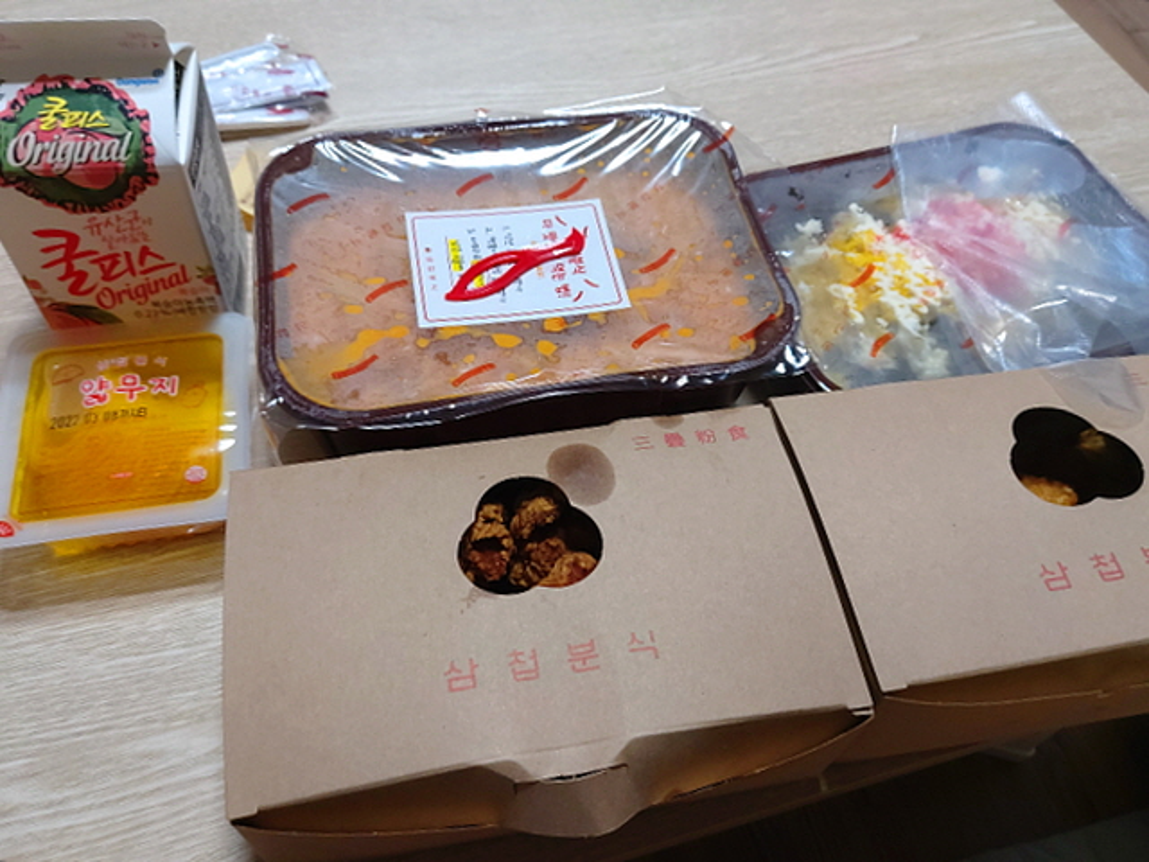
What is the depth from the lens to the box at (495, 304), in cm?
37.7
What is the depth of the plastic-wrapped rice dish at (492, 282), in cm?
37.7
